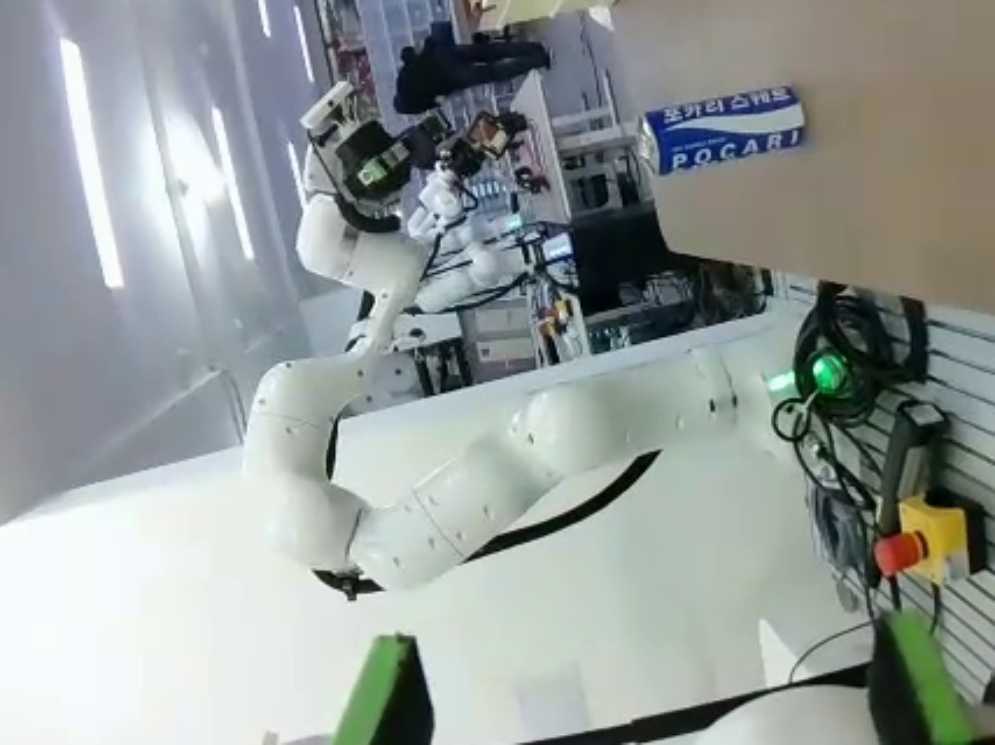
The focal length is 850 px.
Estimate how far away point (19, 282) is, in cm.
233.2
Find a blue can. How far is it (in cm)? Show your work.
Pixel: (723, 131)
Endpoints: (719, 98), (731, 160)
Size in pixels = sqrt((731 - 719)**2 + (160 - 98)**2) = 63 px
True size ~ 5.0 cm
Depth = focal length * true size / size in pixels = 850 * 5.0 / 63 = 67.5 cm
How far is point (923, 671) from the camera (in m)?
0.109
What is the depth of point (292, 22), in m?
5.577
